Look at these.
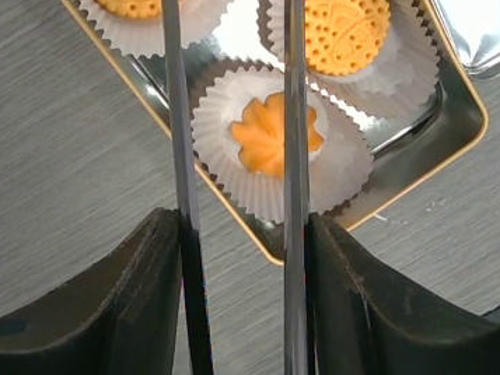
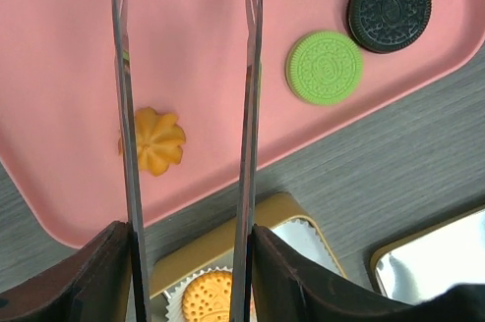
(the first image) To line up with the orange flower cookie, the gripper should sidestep right.
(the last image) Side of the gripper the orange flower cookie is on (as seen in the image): left
